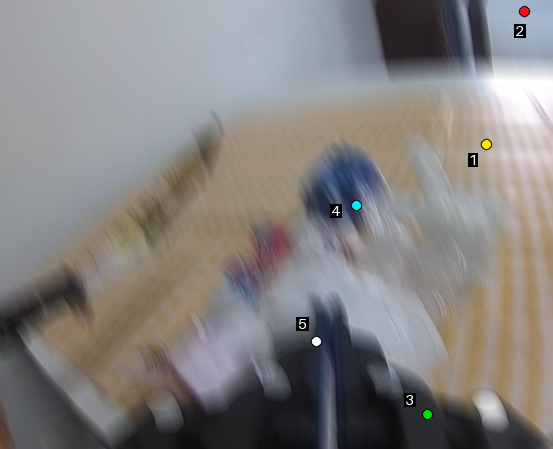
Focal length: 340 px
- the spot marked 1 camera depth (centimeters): 42
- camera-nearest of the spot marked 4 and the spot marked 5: spot marked 5
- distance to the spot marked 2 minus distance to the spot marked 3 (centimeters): 208
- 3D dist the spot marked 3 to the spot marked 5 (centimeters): 4
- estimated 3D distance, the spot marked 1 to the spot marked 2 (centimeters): 326
